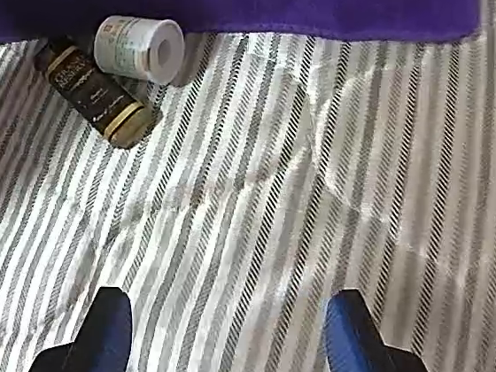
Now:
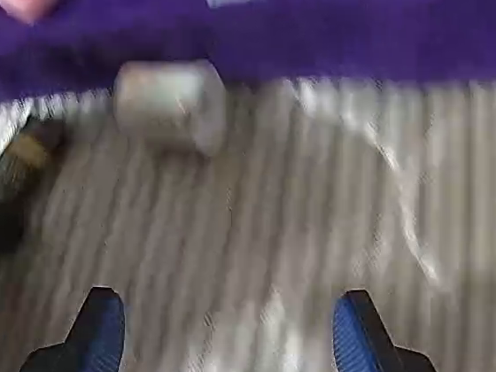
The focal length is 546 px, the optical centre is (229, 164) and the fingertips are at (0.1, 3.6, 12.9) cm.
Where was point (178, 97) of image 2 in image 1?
[141, 42]
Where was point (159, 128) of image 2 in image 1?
[125, 67]
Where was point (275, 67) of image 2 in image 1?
[230, 23]
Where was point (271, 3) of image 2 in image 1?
out of view
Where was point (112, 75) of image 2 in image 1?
[98, 23]
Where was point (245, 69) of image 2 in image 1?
[206, 23]
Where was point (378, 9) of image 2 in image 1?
out of view
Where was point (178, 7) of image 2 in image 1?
out of view
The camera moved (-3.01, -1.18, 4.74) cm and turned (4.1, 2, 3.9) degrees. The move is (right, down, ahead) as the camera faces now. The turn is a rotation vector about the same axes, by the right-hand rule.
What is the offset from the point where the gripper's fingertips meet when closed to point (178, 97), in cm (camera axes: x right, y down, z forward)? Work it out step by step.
Match in image 1: (141, 42)
Lens distortion: small
Without the rotation = (141, 42) rotated by (-4.1, -2, -3.9) degrees = (116, 89)
Disparity in x = 116 - 178 = -62 px
Pixels from centre = 116 - 229 = -113 px
Depth = (focal length * move right - pixels from centre * move ahead) / disparity = (546 * (-3.01) - (-113) * 4.74) / (-62) = (-1643.46 - (-535.62)) / (-62) = -1107.84 / (-62) = 17.9 cm
Right of the camera = (x - centre x) * depth / focal length = (178 - 229) * 17.9 / 546 = -1.7 cm
Down from the camera = (y - centre y) * depth / focal length = (97 - 164) * 17.9 / 546 = -2.2 cm
From the fingertips = (right, down, depth) - fingertips = (-1.7, -2.2, 17.9) - (0.1, 3.6, 12.9) = (-1.8, -5.8, 5.0) cm
Between the fingers? no
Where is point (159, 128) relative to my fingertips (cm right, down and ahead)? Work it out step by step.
Match in image 1: (125, 67)
Lens distortion: small
Without the rotation = (125, 67) rotated by (-4.1, -2, -3.9) degrees = (101, 114)
Disparity in x = 101 - 159 = -58 px
Pixels from centre = 101 - 229 = -128 px
Depth = (focal length * move right - pixels from centre * move ahead) / disparity = (546 * (-3.01) - (-128) * 4.74) / (-58) = (-1643.46 - (-606.72)) / (-58) = -1036.74 / (-58) = 17.9 cm
Right of the camera = (x - centre x) * depth / focal length = (159 - 229) * 17.9 / 546 = -2.3 cm
Down from the camera = (y - centre y) * depth / focal length = (128 - 164) * 17.9 / 546 = -1.2 cm
From the fingertips = (right, down, depth) - fingertips = (-2.3, -1.2, 17.9) - (0.1, 3.6, 12.9) = (-2.4, -4.8, 5.0) cm
Between the fingers? no
